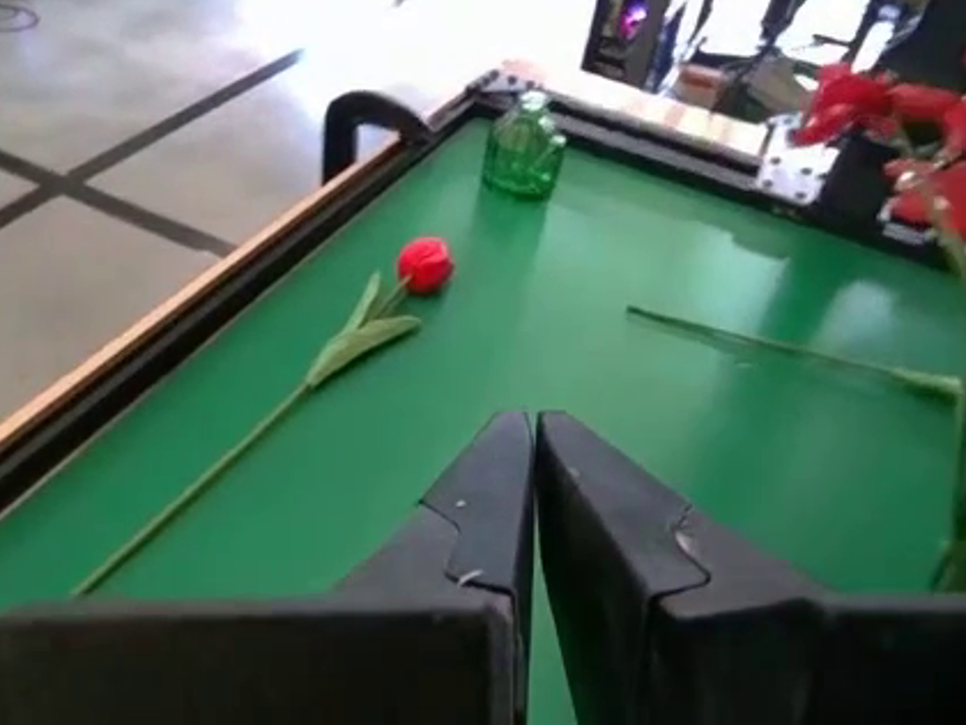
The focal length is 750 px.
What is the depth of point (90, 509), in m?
0.367
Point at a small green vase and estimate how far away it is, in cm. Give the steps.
Position in the image: (525, 146)
Endpoints: (513, 197), (539, 89)
Apparent span = √((539 − 513)² + (197 − 89)²) = 111 px
Actual span ≈ 9.2 cm
Distance from the camera = focal length × actual span ÷ apparent span = 750 × 9.2 ÷ 111 = 62.2 cm
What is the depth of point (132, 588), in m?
0.341
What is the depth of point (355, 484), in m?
0.400
